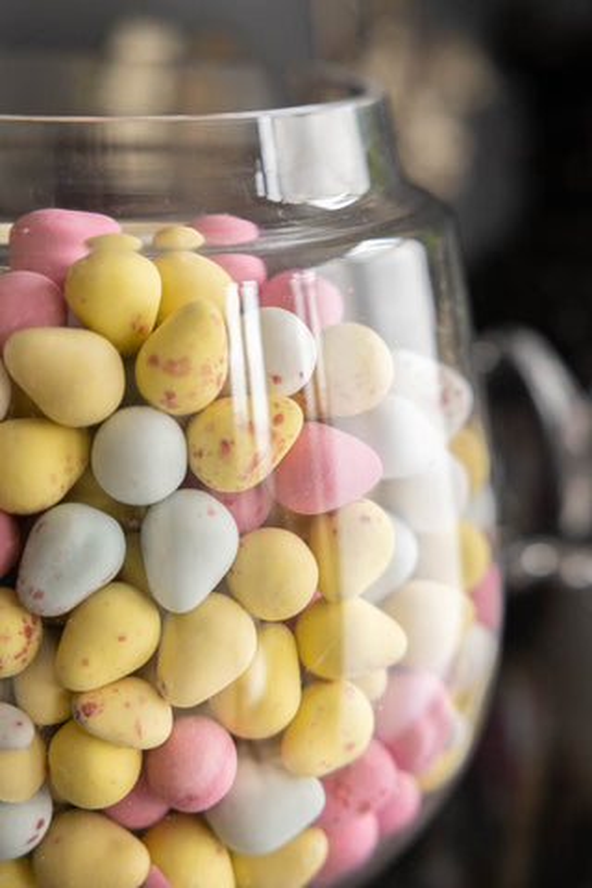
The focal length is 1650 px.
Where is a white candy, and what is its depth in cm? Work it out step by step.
Location: (187, 548)
Edge pixels: (174, 613), (200, 491)
Apparent size = sqrt((200 - 174)^2 + (613 - 491)^2) = 125 px
Actual size: about 2.2 cm
Depth = focal length * actual size / apparent size = 1650 * 2.2 / 125 = 29.0 cm
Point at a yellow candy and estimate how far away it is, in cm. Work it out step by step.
Location: (184, 359)
Edge pixels: (161, 409), (208, 302)
Apparent size = sqrt((208 - 161)^2 + (409 - 302)^2) = 117 px
Actual size: about 2.1 cm
Depth = focal length * actual size / apparent size = 1650 * 2.1 / 117 = 29.6 cm
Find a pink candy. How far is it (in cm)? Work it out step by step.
Location: (324, 470)
Edge pixels: (272, 489), (376, 454)
Apparent size = sqrt((376 - 272)^2 + (489 - 454)^2) = 110 px
Actual size: about 2.0 cm
Depth = focal length * actual size / apparent size = 1650 * 2.0 / 110 = 30.0 cm
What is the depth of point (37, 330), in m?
0.291
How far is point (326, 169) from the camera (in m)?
0.334
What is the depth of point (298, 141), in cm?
32.7
